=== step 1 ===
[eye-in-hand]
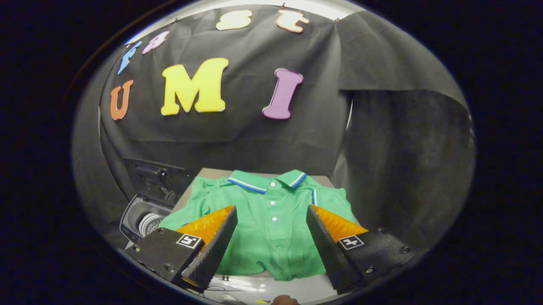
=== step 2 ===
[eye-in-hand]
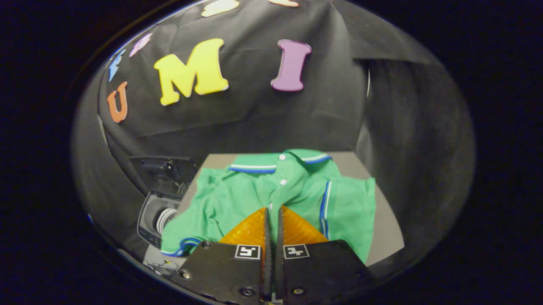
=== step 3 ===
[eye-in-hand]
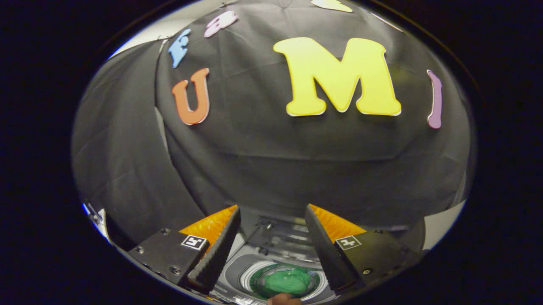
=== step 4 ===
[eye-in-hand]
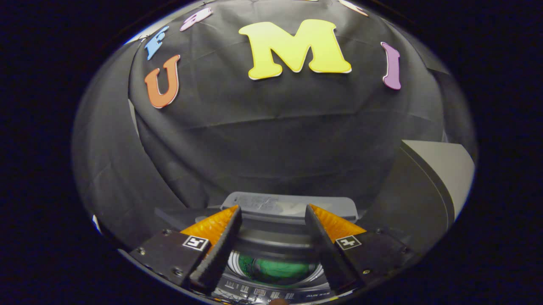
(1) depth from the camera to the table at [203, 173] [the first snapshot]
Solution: About 33 cm
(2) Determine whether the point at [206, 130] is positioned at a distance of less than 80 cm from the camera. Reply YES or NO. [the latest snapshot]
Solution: YES
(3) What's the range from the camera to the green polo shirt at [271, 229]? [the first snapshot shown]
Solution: About 17 cm
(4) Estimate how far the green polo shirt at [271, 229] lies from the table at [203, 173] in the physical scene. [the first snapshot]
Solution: About 25 cm
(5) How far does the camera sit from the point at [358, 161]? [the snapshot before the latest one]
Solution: About 41 cm
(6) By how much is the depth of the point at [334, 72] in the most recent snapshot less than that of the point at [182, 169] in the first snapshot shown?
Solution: 9 cm
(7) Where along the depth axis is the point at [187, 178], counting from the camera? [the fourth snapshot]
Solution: About 53 cm
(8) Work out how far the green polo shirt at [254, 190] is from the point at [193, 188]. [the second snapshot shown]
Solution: About 13 cm
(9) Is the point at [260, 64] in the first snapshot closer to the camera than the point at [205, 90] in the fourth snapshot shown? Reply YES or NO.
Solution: NO
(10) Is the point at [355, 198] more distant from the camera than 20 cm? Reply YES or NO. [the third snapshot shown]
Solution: YES
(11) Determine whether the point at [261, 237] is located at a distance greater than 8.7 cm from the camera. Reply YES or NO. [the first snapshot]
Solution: YES
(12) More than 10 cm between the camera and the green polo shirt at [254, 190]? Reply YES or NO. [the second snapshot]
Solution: YES
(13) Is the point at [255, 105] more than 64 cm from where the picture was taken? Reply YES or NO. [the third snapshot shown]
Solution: NO
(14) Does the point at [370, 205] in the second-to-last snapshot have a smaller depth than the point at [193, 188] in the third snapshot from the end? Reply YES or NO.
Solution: NO
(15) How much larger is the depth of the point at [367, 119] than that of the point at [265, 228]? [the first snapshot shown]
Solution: About 30 cm
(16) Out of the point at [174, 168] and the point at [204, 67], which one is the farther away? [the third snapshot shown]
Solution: The point at [174, 168]
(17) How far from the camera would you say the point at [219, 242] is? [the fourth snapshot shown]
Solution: About 7 cm
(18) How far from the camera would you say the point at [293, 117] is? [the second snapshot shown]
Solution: About 57 cm
